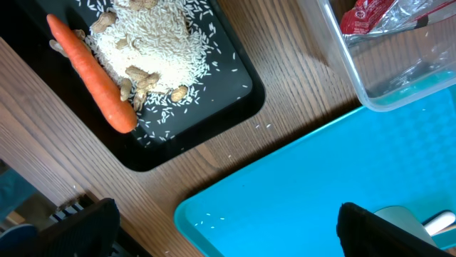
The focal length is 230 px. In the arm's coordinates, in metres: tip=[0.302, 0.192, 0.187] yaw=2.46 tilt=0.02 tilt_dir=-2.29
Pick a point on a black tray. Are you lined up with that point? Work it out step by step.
Black tray: at (230, 102)
Where the gripper would land: (228, 87)
Gap right in the image: about 0.002 m
Gap up in the image: about -0.019 m
Image right, in the arm's axes = (cos(yaw), sin(yaw)) = (cos(2.46), sin(2.46)) = (-0.777, 0.630)
Image up, in the arm's axes = (-sin(yaw), cos(yaw)) = (-0.630, -0.777)
Move = gap right * image right + gap up * image up = 0.002 * (-0.777, 0.630) + (-0.019) * (-0.630, -0.777) = (0.010, 0.016) m
Goal = tip + move = (0.302, 0.192) + (0.010, 0.016) = (0.312, 0.208) m
Length of the move = sqrt(0.010^2 + 0.016^2) = 0.019 m
Lined up (within 0.02 m)? 0.019 < 0.02, so yes
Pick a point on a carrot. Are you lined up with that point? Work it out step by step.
Carrot: at (117, 111)
Where the gripper would land: (228, 87)
Gap right in the image: about -0.122 m
Gap up in the image: about -0.022 m
Image right, in the arm's axes = (cos(yaw), sin(yaw)) = (cos(2.46), sin(2.46)) = (-0.777, 0.630)
Image up, in the arm's axes = (-sin(yaw), cos(yaw)) = (-0.630, -0.777)
Move = gap right * image right + gap up * image up = -0.122 * (-0.777, 0.630) + (-0.022) * (-0.630, -0.777) = (0.109, -0.060) m
Goal = tip + move = (0.302, 0.192) + (0.109, -0.060) = (0.411, 0.132) m
Length of the move = sqrt(0.109^2 + (-0.060)^2) = 0.124 m
Lined up (within 0.02 m)? 0.124 >= 0.02, so no
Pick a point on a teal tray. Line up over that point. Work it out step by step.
Teal tray: at (374, 160)
Where the gripper would land: (228, 87)
Gap right in the image: about 0.199 m
Gap up in the image: about -0.097 m
Image right, in the arm's axes = (cos(yaw), sin(yaw)) = (cos(2.46), sin(2.46)) = (-0.777, 0.630)
Image up, in the arm's axes = (-sin(yaw), cos(yaw)) = (-0.630, -0.777)
Move = gap right * image right + gap up * image up = 0.199 * (-0.777, 0.630) + (-0.097) * (-0.630, -0.777) = (-0.094, 0.201) m
Goal = tip + move = (0.302, 0.192) + (-0.094, 0.201) = (0.208, 0.393) m
Length of the move = sqrt((-0.094)^2 + 0.201^2) = 0.222 m
Lined up already (within 0.02 m)? 0.222 >= 0.02, so no
